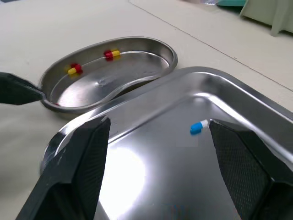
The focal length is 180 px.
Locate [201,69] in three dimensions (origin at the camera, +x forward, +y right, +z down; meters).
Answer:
(0.214, 0.066, -0.050)

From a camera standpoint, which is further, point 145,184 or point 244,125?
point 244,125

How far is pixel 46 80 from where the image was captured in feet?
0.765

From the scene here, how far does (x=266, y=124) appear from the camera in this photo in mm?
172

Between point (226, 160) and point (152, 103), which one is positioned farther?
point (152, 103)

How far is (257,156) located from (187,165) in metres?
0.107

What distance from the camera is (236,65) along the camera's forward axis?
0.264 meters

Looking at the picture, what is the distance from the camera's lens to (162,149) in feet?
0.581

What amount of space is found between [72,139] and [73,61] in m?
0.224

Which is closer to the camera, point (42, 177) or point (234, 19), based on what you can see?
point (42, 177)

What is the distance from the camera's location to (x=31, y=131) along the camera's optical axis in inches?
7.48

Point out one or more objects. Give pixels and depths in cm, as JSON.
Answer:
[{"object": "blue-white capsule", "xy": [197, 127], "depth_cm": 19.2}]

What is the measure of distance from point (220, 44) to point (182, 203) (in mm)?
267

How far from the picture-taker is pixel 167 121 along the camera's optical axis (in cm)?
20.0

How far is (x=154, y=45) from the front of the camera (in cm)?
28.5

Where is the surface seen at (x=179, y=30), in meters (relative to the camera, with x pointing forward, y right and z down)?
(0.343, 0.063, -0.155)

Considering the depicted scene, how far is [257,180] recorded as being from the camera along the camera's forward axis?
0.199 ft
